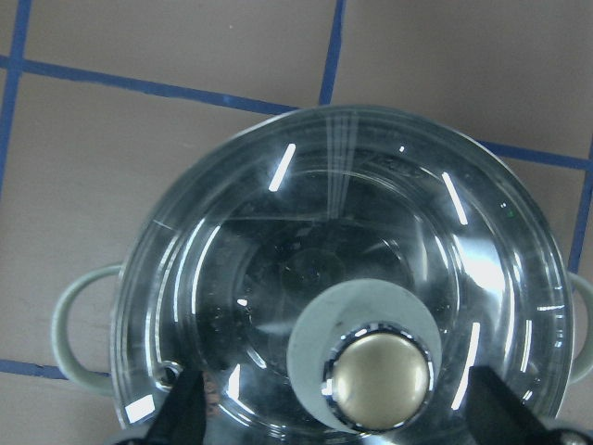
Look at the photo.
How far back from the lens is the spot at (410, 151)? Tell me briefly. Approximately 23.2 cm.
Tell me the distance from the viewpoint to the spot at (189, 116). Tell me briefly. 34.4 cm from the camera.
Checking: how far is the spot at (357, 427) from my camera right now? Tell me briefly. It's 16.2 cm away.
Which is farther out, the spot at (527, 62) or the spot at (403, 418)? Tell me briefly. Looks like the spot at (527, 62).
